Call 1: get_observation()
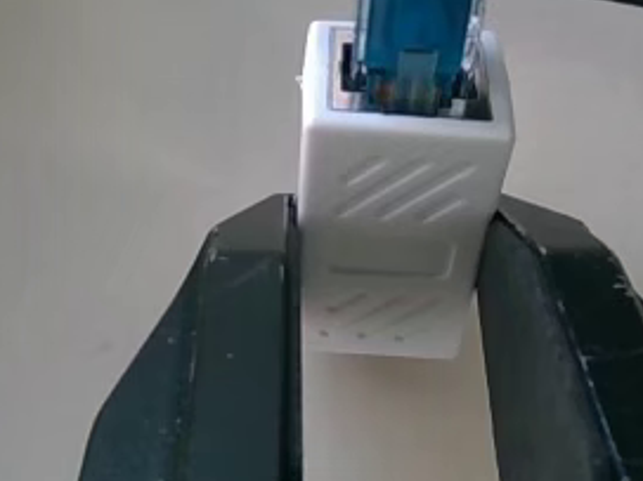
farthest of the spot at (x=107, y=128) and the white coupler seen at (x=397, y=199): The spot at (x=107, y=128).
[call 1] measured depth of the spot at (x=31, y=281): 109 mm.
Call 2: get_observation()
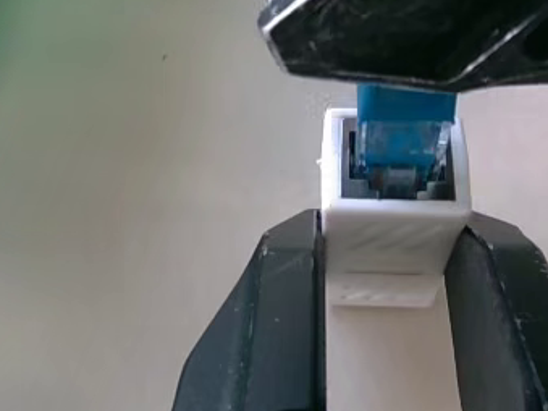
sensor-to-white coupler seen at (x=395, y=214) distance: 86 mm.
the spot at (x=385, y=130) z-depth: 81 mm.
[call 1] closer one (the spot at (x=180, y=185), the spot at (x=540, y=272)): The spot at (x=540, y=272).
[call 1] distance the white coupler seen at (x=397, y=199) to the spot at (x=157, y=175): 37 mm.
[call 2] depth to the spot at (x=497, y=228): 86 mm.
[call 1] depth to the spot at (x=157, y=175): 114 mm.
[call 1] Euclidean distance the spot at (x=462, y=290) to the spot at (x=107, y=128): 49 mm.
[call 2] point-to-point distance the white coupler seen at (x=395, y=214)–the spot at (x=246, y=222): 38 mm.
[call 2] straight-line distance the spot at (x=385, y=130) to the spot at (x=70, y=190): 69 mm.
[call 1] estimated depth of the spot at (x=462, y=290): 98 mm.
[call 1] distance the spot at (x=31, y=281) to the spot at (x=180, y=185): 21 mm.
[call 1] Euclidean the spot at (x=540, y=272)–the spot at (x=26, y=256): 61 mm.
